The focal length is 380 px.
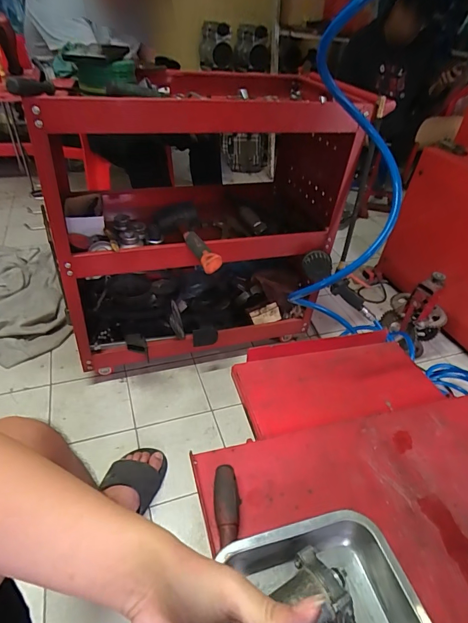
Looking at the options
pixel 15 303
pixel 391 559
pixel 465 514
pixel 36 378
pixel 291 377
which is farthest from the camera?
pixel 15 303

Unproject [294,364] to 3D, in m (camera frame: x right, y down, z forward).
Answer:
(0.115, 0.101, 0.715)

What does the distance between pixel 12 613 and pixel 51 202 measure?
0.690m

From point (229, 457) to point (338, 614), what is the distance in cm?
22.1

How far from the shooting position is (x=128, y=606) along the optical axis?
10.32 inches

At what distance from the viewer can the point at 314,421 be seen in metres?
0.603

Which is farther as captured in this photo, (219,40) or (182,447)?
(219,40)

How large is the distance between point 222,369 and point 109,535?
83.9 centimetres

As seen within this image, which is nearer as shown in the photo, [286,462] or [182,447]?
[286,462]

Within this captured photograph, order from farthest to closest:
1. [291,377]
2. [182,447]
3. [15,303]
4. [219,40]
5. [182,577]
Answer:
[219,40] > [15,303] > [182,447] > [291,377] > [182,577]

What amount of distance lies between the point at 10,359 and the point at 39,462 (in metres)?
0.917

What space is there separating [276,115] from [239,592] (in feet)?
2.501

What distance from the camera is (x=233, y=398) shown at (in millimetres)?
1031

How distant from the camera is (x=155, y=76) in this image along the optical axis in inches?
35.53

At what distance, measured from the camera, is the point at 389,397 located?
0.665 metres

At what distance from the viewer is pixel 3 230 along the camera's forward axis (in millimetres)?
1558

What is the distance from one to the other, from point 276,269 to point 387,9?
4.881ft

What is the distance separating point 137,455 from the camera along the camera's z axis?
2.783ft

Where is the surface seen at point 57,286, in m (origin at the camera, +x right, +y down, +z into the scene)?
(-0.600, -0.084, 1.273)

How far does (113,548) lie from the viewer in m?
0.268

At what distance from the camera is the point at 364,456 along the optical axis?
56.2 centimetres

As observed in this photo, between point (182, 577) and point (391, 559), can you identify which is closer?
point (182, 577)

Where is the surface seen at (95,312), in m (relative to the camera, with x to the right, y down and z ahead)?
(-0.409, 0.004, 1.104)
